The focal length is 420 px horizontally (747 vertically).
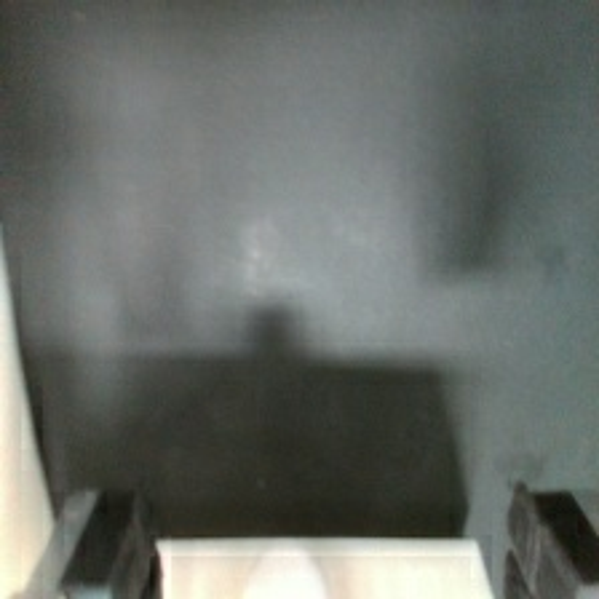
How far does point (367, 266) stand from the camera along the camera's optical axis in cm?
9.3

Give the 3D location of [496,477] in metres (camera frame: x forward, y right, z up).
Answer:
(0.118, 0.053, -0.028)

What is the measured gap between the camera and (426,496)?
11.8 cm

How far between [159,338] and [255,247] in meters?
0.025

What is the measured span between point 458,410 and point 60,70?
0.098 m

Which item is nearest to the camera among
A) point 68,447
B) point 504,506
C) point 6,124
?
point 6,124

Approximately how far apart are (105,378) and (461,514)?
97 millimetres

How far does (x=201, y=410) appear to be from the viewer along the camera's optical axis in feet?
0.334

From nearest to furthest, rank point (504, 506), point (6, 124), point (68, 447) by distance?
point (6, 124) → point (68, 447) → point (504, 506)

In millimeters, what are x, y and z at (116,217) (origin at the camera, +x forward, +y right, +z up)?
(85, -37, 9)

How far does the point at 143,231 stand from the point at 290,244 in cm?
3.0

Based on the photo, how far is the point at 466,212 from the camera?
0.091 meters

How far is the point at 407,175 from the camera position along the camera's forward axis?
87mm

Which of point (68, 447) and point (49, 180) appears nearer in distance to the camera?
point (49, 180)

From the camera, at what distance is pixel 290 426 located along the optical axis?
0.346 feet

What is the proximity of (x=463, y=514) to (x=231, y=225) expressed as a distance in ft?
0.269

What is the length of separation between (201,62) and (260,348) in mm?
38

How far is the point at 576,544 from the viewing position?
0.070 metres

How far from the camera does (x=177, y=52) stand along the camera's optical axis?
0.076 m

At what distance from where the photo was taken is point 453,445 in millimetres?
112

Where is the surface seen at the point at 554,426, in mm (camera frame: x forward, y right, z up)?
(113, 67, -20)

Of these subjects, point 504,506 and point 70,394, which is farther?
point 504,506

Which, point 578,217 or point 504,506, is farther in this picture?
point 504,506
